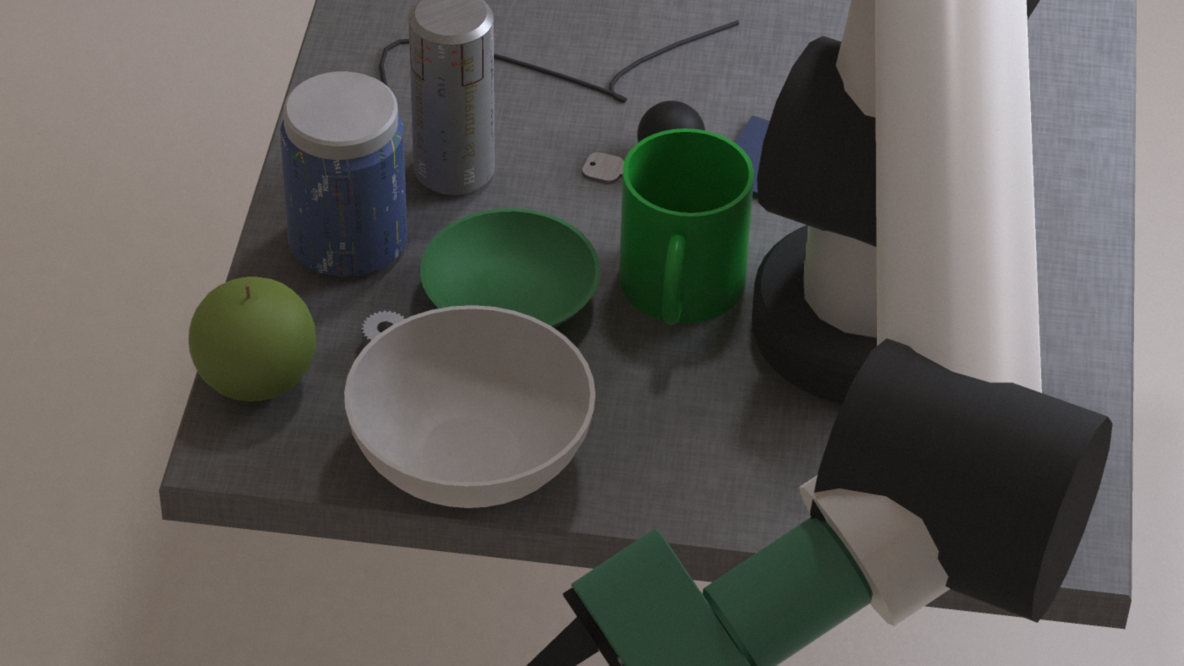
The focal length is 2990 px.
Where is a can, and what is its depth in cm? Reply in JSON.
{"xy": [452, 94], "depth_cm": 188.4}
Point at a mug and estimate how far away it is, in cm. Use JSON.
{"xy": [681, 246], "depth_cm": 180.4}
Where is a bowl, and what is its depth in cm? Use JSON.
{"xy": [469, 404], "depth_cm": 181.0}
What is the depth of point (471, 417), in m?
1.804
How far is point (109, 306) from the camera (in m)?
2.744
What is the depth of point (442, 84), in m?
1.879
